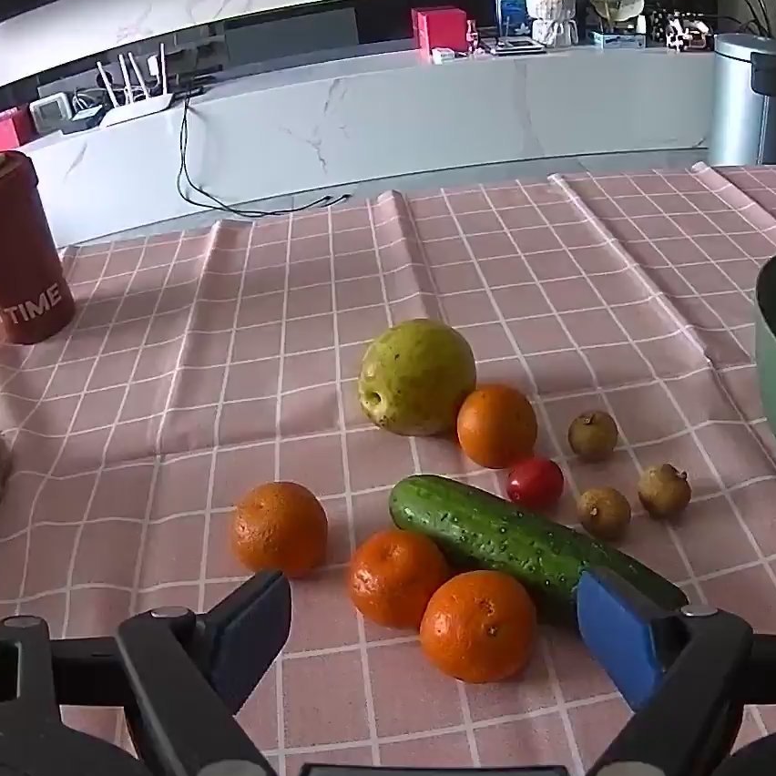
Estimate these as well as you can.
The orange near (477, 630) measures 4 cm across.
distance from the orange near (477, 630) to the pink checked cloth near (204, 372) is roughly 29 cm
Comparing the orange near (477, 630) with the cucumber, the object at greater depth is the cucumber.
